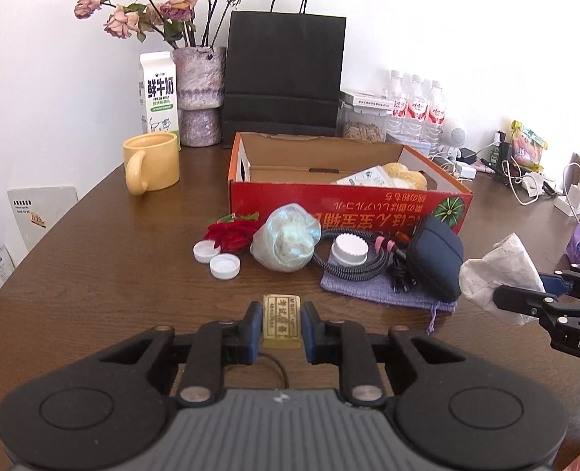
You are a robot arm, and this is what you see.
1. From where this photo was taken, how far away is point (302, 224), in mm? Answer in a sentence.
Measured from the camera, point (302, 224) is 275 mm away.
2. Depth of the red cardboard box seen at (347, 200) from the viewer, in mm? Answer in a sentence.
The red cardboard box seen at (347, 200) is at a depth of 329 mm.
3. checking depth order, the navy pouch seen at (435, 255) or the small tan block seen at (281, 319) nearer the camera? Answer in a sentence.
From the camera's viewpoint, the closer of the navy pouch seen at (435, 255) and the small tan block seen at (281, 319) is the small tan block.
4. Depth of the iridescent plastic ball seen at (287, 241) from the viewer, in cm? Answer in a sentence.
In camera coordinates, the iridescent plastic ball seen at (287, 241) has a depth of 26.4 cm.
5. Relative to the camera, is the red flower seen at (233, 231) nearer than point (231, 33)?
Yep.
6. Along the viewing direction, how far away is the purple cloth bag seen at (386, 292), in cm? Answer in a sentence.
From the lens, the purple cloth bag seen at (386, 292) is about 27.5 cm away.
